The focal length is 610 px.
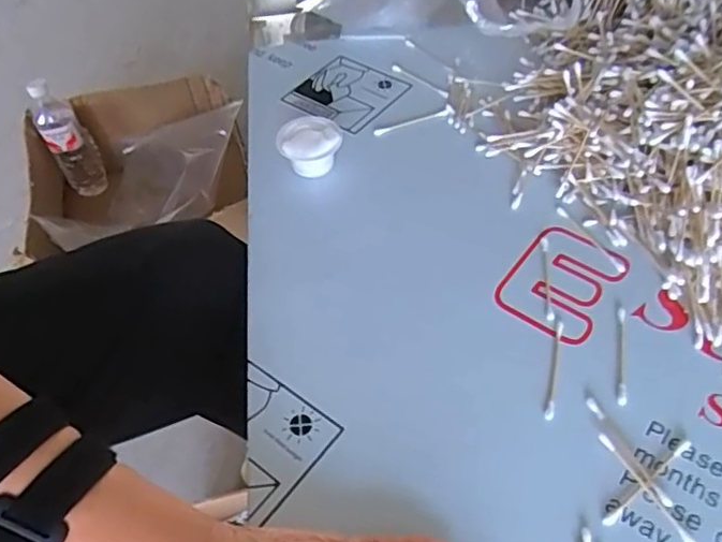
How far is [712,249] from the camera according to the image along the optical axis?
1.320 ft

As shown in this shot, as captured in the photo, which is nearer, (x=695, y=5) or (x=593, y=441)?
(x=593, y=441)

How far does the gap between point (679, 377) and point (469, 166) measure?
237mm

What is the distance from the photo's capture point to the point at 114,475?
0.294 metres

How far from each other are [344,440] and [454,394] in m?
0.076

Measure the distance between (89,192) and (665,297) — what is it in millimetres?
1048

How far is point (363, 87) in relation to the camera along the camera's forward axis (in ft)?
1.976

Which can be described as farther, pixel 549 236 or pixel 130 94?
pixel 130 94

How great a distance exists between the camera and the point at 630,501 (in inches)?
13.39

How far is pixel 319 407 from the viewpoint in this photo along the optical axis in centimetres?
39.0

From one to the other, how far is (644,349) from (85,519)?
0.342 meters

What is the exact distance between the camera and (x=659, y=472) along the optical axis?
35.0 cm

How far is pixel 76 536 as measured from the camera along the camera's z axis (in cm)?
27.1

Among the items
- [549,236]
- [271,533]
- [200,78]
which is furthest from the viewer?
[200,78]

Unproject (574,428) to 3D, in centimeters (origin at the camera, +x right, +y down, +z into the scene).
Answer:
(12.9, 9.5, 36.7)

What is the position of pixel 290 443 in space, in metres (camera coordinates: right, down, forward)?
(-0.044, 0.107, 0.377)

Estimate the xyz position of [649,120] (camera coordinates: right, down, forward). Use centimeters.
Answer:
(20.8, -10.8, 44.0)

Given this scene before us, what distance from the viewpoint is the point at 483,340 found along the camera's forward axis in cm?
41.3

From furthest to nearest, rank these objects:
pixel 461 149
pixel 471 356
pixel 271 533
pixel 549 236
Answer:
1. pixel 461 149
2. pixel 549 236
3. pixel 471 356
4. pixel 271 533

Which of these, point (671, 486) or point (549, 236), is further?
point (549, 236)

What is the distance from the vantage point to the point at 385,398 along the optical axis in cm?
39.5

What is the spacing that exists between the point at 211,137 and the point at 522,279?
0.780 meters

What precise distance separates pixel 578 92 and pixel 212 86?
83.5 centimetres
